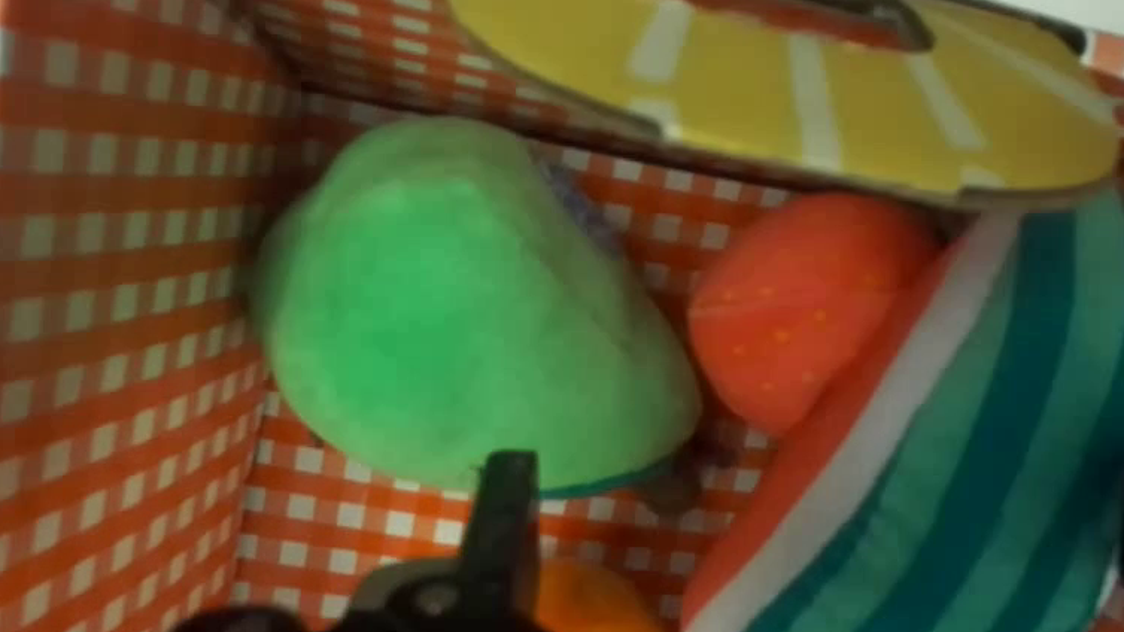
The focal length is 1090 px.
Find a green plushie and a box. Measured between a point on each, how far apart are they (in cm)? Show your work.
Green plushie: at (462, 327), depth ≈ 17.0 cm
Box: at (203, 18), depth ≈ 16.4 cm
Gap across the image ≈ 6.0 cm
Depth gap = 17.0 - 16.4 = 0.6 cm
Total distance = √(gap across the image² + depth gap²) = √(6.0² + 0.6²) = 6.0 cm
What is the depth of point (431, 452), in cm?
17.8
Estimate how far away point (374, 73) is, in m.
0.199
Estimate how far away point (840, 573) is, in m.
0.163
